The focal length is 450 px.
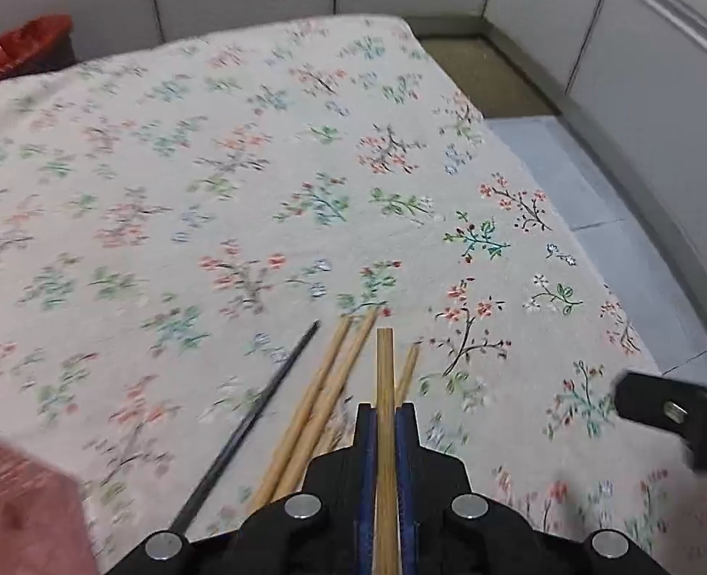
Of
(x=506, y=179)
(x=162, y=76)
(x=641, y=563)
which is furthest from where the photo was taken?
(x=162, y=76)

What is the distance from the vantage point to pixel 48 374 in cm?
22.8

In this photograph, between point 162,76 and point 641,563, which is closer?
point 641,563

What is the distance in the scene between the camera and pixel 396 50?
41.0 cm

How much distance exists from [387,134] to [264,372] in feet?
0.680

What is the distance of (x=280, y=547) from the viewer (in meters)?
0.063

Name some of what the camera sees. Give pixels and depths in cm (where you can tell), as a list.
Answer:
- red container (17, 48)
- floral tablecloth (163, 208): 29.5 cm

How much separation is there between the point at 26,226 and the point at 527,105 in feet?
3.140

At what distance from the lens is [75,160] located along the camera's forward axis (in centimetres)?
32.3

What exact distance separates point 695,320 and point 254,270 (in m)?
0.735

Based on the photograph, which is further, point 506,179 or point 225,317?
point 506,179

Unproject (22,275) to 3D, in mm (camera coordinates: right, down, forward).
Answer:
(-244, -12, 263)

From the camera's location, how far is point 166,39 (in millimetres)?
825

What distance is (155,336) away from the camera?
0.246 m

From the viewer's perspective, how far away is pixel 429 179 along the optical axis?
0.314 meters

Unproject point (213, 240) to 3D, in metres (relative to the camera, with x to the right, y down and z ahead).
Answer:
(-0.091, -0.031, 0.282)

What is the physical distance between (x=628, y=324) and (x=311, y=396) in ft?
0.675

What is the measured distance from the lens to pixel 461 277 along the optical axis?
0.271 m
